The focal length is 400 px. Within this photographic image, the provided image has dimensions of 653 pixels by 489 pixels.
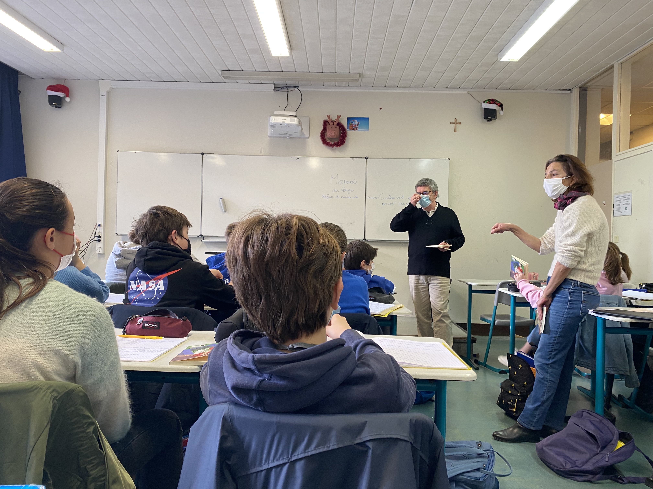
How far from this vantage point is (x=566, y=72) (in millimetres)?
4031

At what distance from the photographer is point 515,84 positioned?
4367 millimetres

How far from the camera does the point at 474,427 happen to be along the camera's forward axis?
230cm

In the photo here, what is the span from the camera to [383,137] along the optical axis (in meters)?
4.54

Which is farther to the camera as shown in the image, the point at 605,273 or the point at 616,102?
the point at 616,102

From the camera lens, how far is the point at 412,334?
4.68m

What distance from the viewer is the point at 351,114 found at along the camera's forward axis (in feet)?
14.9

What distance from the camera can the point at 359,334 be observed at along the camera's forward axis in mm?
954

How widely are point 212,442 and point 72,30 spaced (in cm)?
402

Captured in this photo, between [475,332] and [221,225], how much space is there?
3096 mm

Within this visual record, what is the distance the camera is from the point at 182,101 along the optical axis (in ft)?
15.0

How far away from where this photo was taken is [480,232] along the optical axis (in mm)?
4551

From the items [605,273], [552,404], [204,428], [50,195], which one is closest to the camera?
[204,428]

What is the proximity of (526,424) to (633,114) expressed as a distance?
337cm

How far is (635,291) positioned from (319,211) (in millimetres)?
2925

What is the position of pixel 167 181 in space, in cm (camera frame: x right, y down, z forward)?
(-179, -71, 454)

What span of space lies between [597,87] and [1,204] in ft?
17.3

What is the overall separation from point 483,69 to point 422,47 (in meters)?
0.83

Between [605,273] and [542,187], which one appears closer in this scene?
[605,273]

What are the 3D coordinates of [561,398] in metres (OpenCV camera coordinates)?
(1.25, 0.82, 2.14)

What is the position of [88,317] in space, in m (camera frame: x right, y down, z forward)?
(-0.51, 0.15, 0.86)

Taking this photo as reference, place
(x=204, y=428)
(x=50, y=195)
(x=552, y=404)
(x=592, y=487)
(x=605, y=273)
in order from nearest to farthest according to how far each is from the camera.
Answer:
(x=204, y=428) < (x=50, y=195) < (x=592, y=487) < (x=552, y=404) < (x=605, y=273)

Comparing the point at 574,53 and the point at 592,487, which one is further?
the point at 574,53
